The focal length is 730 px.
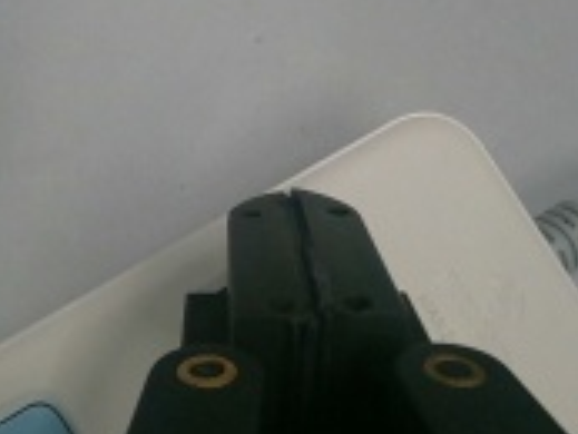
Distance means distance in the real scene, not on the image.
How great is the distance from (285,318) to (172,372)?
1.4cm

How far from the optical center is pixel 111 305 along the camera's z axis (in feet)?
0.354

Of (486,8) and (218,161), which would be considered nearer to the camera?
(218,161)

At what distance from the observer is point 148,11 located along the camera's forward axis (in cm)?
15.0

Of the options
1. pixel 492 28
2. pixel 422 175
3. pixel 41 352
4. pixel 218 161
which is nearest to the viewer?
pixel 41 352

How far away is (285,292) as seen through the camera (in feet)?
0.268

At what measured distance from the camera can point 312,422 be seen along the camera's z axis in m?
0.079

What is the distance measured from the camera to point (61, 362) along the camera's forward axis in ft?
0.341

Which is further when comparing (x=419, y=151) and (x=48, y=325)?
(x=419, y=151)

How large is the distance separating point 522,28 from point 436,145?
0.063 meters

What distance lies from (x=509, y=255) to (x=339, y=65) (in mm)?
58

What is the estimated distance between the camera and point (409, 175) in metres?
0.125

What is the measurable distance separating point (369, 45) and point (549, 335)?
7.4cm

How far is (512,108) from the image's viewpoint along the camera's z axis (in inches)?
6.63

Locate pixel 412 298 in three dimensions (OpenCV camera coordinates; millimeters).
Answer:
(20, 13, 120)

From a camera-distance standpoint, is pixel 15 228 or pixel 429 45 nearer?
pixel 15 228

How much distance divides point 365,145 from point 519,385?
0.199ft

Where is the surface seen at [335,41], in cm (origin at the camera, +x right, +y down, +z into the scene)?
(1.0, -3.9, 16.0)

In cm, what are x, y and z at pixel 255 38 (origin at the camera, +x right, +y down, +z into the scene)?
(-0.8, -3.8, 15.5)

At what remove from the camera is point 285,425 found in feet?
0.259

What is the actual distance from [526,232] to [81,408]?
0.258ft

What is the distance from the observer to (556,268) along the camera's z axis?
12.8 centimetres

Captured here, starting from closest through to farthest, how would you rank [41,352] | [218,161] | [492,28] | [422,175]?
[41,352] < [422,175] < [218,161] < [492,28]
